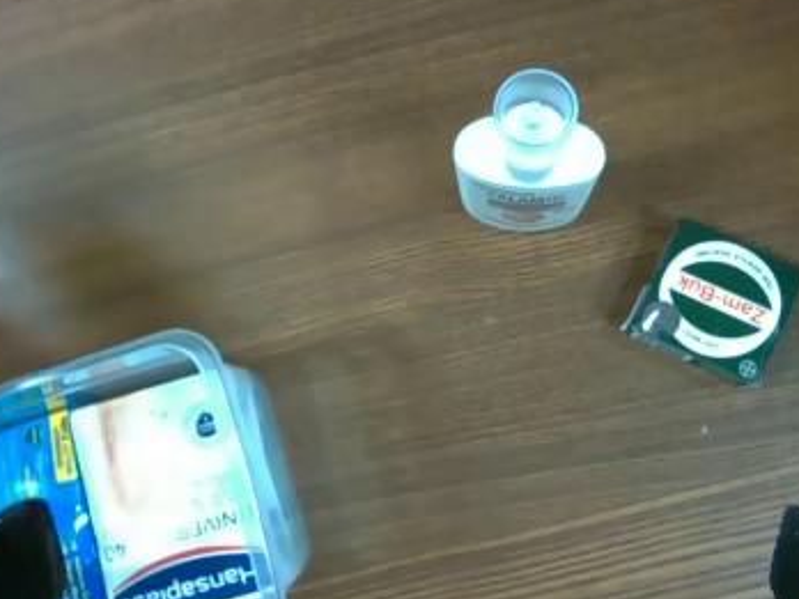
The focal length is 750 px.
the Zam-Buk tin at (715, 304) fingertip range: 29.5 cm
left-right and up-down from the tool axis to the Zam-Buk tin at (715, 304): 13.2 cm to the right, 9.4 cm down
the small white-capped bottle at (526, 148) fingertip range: 20.6 cm
